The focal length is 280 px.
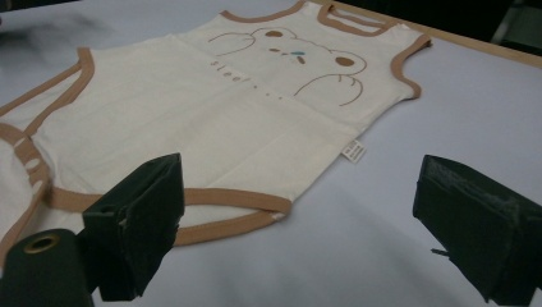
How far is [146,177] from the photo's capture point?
7.4 centimetres

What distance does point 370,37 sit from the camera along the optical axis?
0.36m

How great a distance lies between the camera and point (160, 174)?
0.252 ft

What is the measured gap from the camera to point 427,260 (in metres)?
0.15

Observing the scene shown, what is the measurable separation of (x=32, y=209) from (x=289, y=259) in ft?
0.49

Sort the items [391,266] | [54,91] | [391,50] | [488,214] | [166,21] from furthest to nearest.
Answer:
[166,21] > [391,50] > [54,91] > [391,266] > [488,214]

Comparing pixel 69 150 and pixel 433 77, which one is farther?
pixel 433 77

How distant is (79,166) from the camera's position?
0.19 m

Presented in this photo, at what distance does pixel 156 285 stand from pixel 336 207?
10.8 cm

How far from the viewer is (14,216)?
0.16 meters

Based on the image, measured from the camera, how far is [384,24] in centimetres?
37.5

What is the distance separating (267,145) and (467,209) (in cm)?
14.6

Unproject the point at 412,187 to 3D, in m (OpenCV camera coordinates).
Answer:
(0.094, 0.022, 0.182)

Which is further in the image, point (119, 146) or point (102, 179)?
point (119, 146)

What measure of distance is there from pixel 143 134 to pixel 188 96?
58 mm

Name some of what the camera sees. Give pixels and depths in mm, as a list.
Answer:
- side-seam label (353, 151): 203 mm

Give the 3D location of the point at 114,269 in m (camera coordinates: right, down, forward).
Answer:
(-0.035, 0.026, 0.063)

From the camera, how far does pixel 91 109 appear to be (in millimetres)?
238
